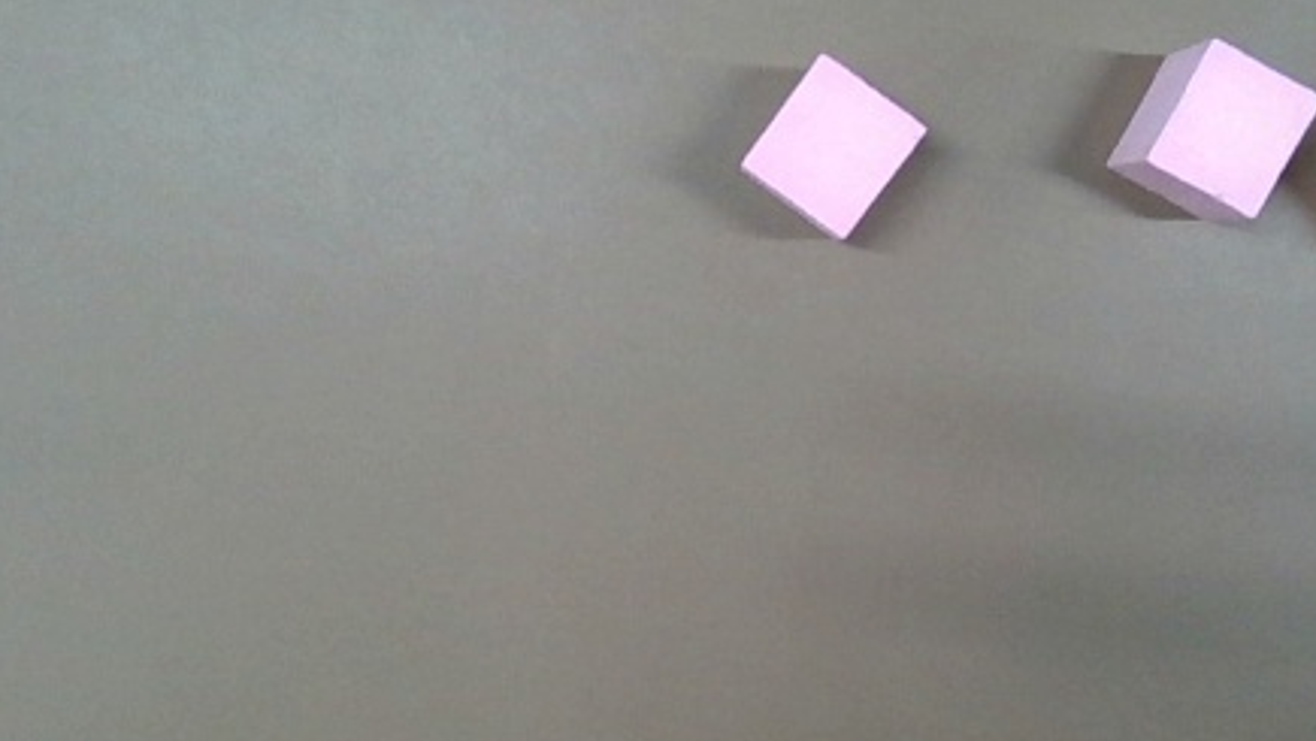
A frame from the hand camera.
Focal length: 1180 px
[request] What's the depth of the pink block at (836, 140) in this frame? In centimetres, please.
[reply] 53.8 cm
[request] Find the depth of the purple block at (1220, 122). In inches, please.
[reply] 21.2 in
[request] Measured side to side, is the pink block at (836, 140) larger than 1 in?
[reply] yes
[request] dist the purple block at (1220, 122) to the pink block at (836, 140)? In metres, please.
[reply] 0.178 m
